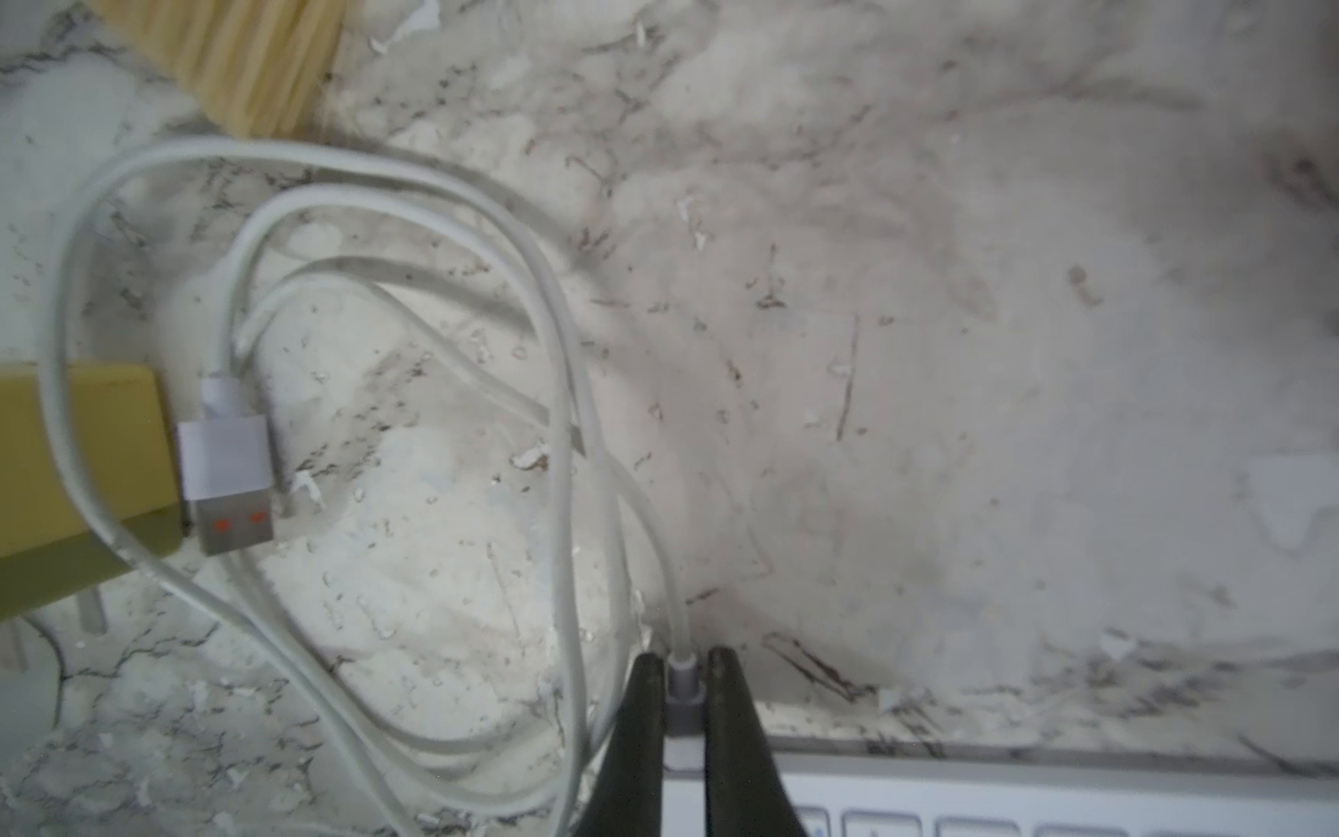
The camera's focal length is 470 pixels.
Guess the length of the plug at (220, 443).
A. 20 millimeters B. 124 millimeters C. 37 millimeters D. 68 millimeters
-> C. 37 millimeters
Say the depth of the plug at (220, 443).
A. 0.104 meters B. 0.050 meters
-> A. 0.104 meters
